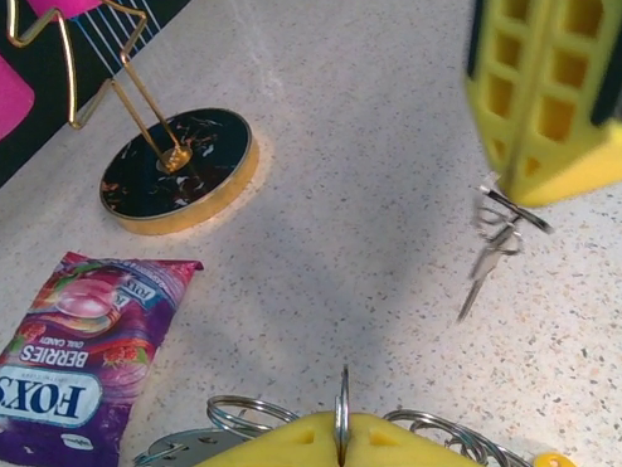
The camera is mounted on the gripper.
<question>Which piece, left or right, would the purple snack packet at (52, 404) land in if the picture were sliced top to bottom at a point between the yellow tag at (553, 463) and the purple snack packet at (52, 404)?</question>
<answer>left</answer>
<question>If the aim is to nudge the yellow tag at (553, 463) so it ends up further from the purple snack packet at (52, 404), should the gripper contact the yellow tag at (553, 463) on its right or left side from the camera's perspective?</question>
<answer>left</answer>
